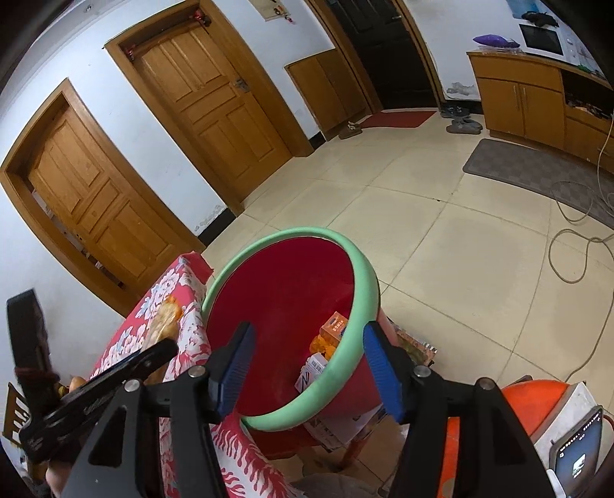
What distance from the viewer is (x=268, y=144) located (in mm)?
2049

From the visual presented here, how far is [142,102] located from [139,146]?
14.13 inches

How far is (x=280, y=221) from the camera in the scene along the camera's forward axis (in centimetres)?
148.1

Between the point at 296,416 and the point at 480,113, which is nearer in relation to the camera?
the point at 296,416

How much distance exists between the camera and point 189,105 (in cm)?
145.1

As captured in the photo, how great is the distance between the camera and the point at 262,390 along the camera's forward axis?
1.109ft

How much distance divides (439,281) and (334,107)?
6.858 feet

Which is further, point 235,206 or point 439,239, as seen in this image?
point 235,206

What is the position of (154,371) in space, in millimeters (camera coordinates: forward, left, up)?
(143, 119, -82)

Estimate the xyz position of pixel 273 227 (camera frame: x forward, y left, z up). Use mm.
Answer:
(1477, 218, 249)

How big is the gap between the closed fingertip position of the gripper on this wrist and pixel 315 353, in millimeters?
339

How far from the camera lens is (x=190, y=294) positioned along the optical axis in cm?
32.5

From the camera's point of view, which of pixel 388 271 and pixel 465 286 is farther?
pixel 388 271

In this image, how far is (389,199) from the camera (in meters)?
1.102

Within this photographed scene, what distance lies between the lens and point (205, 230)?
1780 millimetres

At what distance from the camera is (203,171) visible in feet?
5.221

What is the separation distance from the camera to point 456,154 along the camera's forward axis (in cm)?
107.5

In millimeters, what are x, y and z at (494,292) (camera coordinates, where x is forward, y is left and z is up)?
(569, -587, -82)

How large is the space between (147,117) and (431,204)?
1.913m

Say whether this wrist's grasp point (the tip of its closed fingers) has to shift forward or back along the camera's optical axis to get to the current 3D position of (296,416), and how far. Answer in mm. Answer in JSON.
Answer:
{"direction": "forward", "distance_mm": 24}

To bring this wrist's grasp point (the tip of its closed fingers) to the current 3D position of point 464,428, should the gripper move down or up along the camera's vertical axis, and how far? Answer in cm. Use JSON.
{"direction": "down", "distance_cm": 2.0}

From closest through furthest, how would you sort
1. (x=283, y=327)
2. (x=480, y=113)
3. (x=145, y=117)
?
(x=283, y=327), (x=145, y=117), (x=480, y=113)

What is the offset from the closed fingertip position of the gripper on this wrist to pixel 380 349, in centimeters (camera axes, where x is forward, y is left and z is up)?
(-3.6, -3.0, 0.1)

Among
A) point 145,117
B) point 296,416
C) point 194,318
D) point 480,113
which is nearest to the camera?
point 296,416

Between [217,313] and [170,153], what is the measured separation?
1650mm

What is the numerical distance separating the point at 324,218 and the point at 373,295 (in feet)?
3.681

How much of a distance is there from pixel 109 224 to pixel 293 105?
76.30 inches
